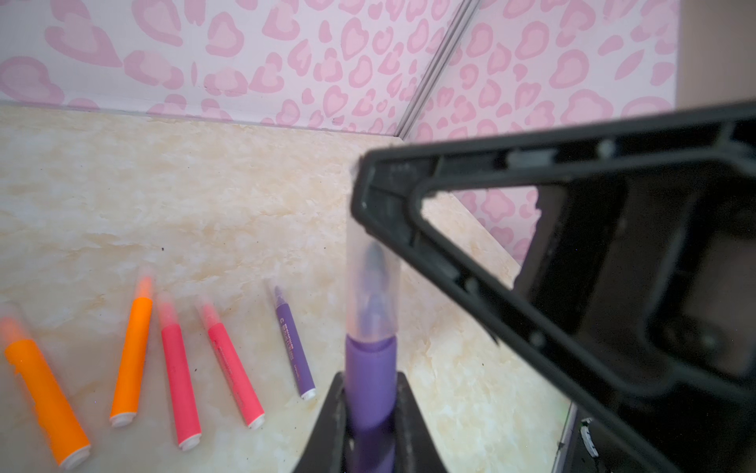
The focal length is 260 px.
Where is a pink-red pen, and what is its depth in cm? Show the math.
Pixel: (237, 378)
Endpoints: (198, 297), (259, 426)
Size in the image = √((259 − 198)² + (426 − 297)²) = 143 px
True size ≈ 13.9 cm
Distance from the camera = focal length × true size / size in the image = 260 × 13.9 / 143 = 25.3 cm
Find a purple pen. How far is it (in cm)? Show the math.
Pixel: (360, 386)
Endpoints: (345, 345), (396, 346)
Size in the image = √((396 − 345)² + (346 − 345)²) = 51 px
True size ≈ 1.4 cm
Distance from the camera = focal length × true size / size in the image = 260 × 1.4 / 51 = 7.1 cm
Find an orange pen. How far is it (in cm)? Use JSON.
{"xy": [124, 409], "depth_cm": 20.0}
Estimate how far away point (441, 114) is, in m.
0.806
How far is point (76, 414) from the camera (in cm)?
19.6
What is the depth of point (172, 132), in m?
0.425
